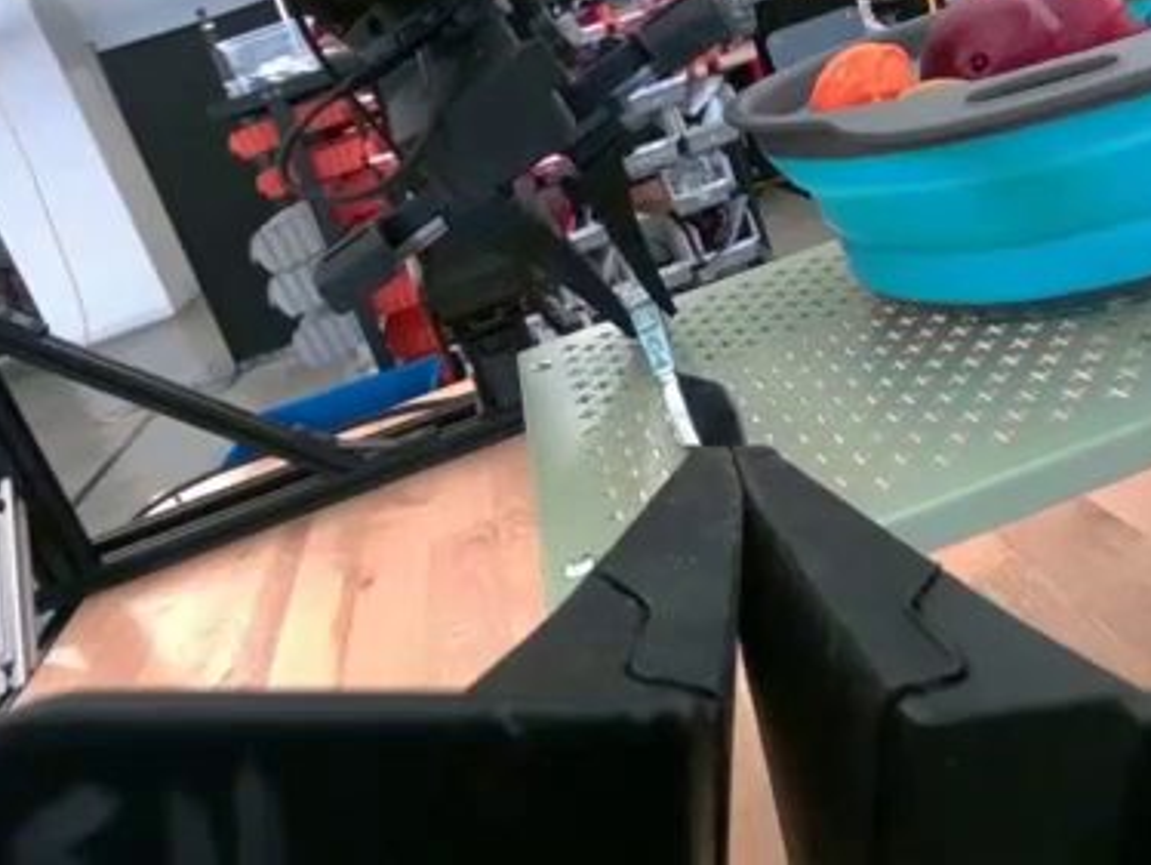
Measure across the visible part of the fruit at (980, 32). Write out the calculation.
True size ~ 4.0 cm
Edges: (930, 32), (1060, 32)
Apparent size = 1060 - 930 = 130 px
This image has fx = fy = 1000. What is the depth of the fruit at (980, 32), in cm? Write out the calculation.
Distance from the camera = focal length * true size / apparent size = 1000 * 4.0 / 130 = 30.8 cm
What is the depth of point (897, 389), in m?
0.29
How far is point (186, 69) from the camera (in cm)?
383.9
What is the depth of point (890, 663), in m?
0.06
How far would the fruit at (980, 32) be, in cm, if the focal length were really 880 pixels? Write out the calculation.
Distance from the camera = focal length * true size / apparent size = 880 * 4.0 / 130 = 27.1 cm
